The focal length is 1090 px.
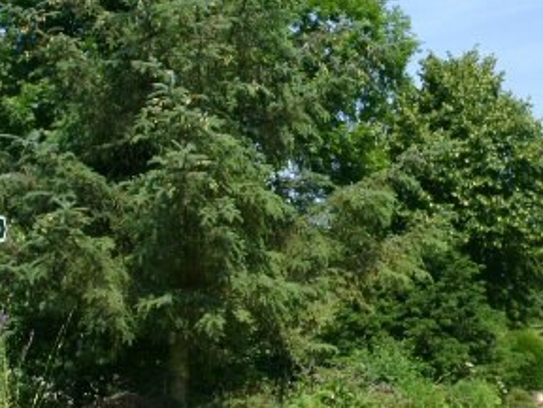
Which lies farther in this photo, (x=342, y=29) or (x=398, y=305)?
(x=398, y=305)

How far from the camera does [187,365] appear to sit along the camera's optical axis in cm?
1474

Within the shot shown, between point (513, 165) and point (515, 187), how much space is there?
56cm

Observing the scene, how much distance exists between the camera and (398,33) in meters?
24.5

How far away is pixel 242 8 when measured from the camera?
1376 cm

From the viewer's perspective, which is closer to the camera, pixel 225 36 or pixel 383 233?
pixel 225 36

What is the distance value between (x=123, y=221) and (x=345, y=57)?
4374 millimetres

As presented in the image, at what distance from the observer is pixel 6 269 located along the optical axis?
42.8ft

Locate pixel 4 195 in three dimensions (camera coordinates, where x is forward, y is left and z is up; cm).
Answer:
(1372, 327, 11)

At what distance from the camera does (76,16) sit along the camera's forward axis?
1494cm

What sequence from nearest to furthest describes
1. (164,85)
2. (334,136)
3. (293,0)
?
(164,85) → (293,0) → (334,136)

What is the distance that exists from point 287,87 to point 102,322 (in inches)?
156

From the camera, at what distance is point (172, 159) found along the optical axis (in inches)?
463

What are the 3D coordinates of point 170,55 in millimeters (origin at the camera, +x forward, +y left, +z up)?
(13563, 1239, 1827)

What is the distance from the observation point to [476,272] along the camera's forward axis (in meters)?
24.4

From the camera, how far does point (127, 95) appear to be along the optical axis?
1427 centimetres

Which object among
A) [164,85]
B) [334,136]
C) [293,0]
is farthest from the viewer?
[334,136]

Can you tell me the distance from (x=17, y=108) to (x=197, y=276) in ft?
29.0

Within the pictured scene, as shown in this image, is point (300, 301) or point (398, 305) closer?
point (300, 301)

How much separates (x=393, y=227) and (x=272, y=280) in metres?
11.3

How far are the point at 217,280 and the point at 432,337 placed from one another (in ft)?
35.6

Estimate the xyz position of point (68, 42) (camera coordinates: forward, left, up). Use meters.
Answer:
(13.81, 2.52, 2.01)

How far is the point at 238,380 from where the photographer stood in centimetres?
1643
